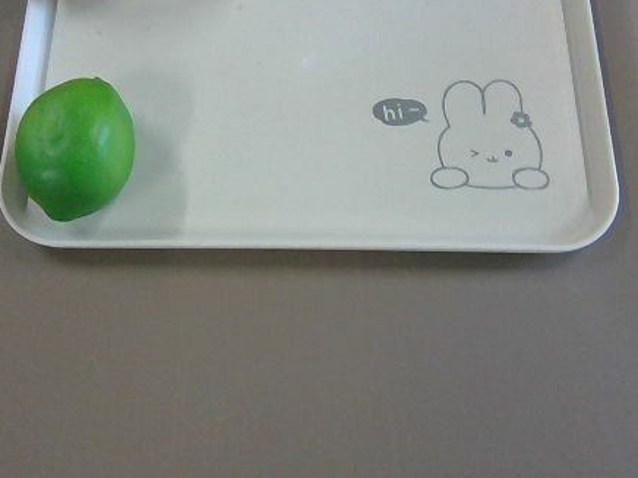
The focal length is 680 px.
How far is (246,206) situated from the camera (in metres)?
0.34

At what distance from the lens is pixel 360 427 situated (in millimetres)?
320

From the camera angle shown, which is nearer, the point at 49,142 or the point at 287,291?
the point at 49,142

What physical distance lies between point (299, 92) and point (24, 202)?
0.15 metres

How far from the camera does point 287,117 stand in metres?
0.36

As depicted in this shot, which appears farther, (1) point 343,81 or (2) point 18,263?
(1) point 343,81

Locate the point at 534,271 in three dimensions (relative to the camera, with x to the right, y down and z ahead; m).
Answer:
(0.106, 0.016, 0.343)

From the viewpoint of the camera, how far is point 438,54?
37.3cm

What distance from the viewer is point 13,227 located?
12.79 inches

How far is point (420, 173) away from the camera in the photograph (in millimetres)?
353

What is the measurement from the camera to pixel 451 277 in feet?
1.12

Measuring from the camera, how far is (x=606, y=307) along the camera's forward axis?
0.34m

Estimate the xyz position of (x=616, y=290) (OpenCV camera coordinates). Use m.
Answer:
(0.144, 0.025, 0.342)

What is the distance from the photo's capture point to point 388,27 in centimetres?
37.6

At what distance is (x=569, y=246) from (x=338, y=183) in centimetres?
11.6

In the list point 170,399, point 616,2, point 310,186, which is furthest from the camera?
point 616,2

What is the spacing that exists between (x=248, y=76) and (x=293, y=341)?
0.474 ft

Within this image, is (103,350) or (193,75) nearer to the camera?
(103,350)

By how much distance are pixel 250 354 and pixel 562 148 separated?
192mm

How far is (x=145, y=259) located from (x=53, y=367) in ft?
0.22

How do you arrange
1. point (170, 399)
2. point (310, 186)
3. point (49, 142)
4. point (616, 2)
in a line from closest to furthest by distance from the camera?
point (49, 142)
point (170, 399)
point (310, 186)
point (616, 2)

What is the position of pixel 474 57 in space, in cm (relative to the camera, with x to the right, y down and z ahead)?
(8.5, -9.9, 37.3)

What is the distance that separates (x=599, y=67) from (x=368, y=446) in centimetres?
22.7
